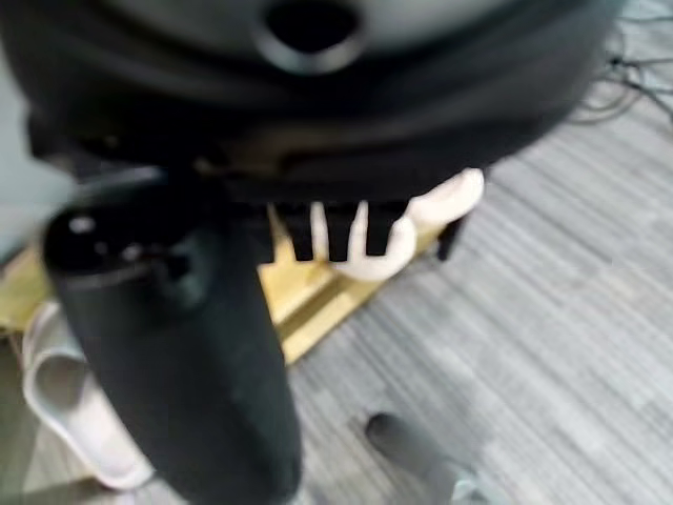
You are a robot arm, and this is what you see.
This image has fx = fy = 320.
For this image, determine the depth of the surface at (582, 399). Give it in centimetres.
48.3
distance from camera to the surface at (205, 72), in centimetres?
4.3
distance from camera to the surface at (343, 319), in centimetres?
60.3
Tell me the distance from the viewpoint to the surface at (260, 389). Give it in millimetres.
86
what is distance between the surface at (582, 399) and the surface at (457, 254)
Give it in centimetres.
29.2
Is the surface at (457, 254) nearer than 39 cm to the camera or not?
No.
